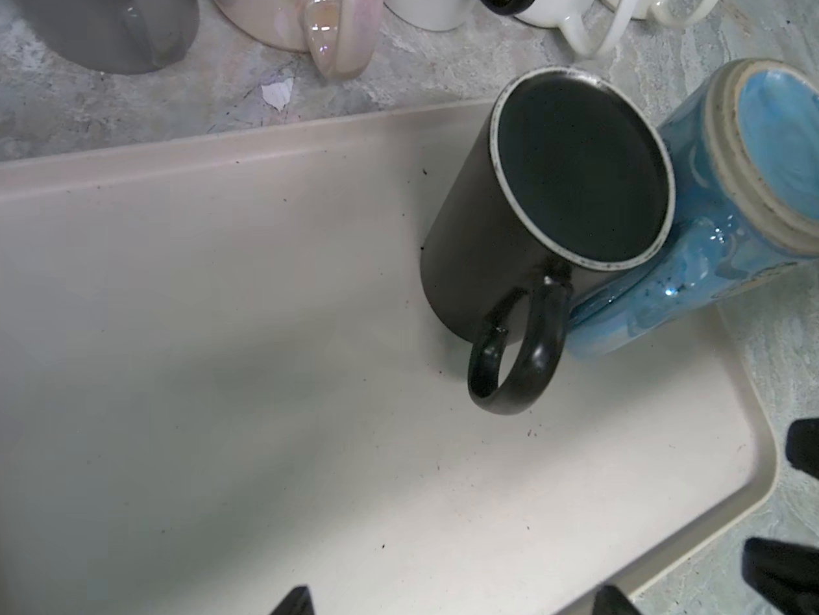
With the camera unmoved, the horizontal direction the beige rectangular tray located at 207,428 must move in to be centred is right.
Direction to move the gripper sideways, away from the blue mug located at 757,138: left.
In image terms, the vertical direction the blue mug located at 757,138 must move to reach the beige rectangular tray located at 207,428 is down.
